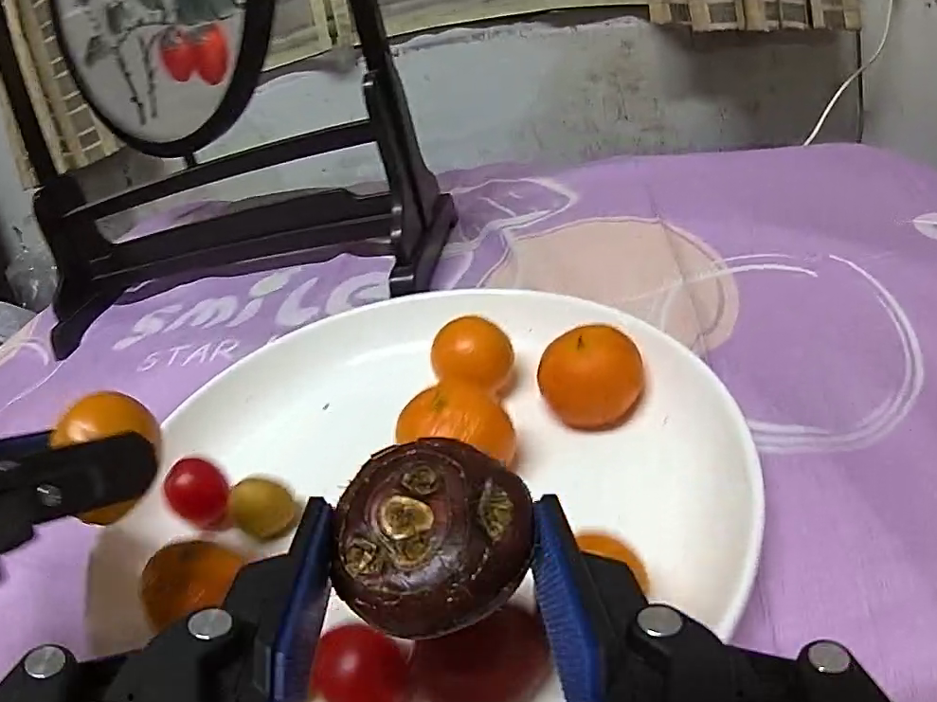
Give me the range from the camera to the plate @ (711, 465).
18.1 centimeters

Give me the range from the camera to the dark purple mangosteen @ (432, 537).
10.0 centimeters

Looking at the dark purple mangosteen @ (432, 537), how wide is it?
3.8 centimeters

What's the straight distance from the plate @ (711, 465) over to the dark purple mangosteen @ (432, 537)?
12.4 centimeters

